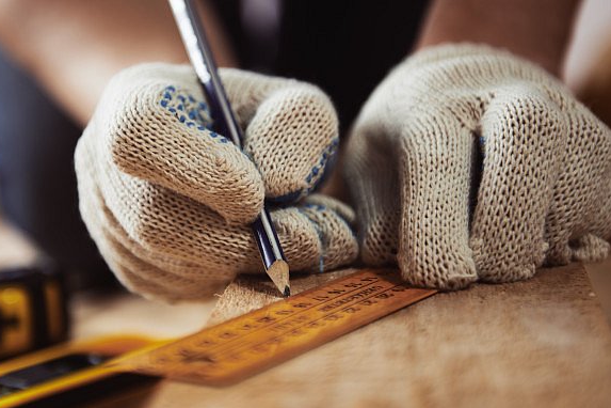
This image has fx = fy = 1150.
- open gripper how much for the knitted cotton glove seen at (207,179)?
- 11.1 cm
- Measure the straight-line distance from the knitted cotton glove seen at (207,179) to the wooden ruler seen at (276,331).
- 6.4 cm
- distance camera the wooden ruler seen at (276,331)
- 42.0 cm
